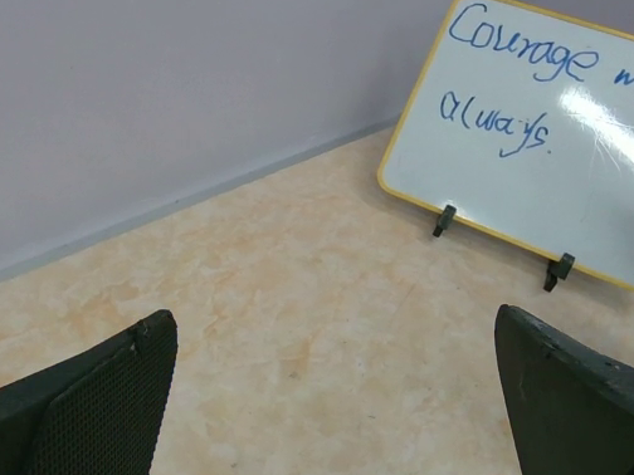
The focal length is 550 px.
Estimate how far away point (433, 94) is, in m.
0.68
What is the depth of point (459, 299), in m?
0.61
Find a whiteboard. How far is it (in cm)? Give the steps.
Position in the image: (561, 130)
Endpoints: (516, 245), (603, 28)
Apparent size = √((603 − 516)² + (245 − 28)²) = 234 px
True size ≈ 27.7 cm
Distance = focal length × true size ÷ apparent size = 550 × 27.7 ÷ 234 = 65.1 cm
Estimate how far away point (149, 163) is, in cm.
63.5
